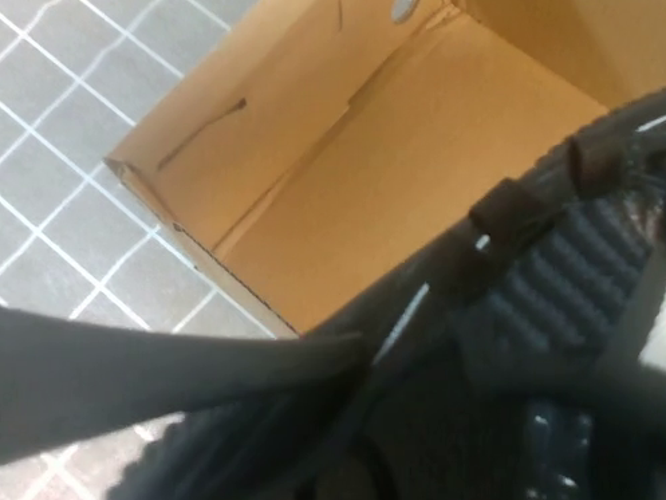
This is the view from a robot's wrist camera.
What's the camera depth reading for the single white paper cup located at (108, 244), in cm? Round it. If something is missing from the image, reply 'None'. None
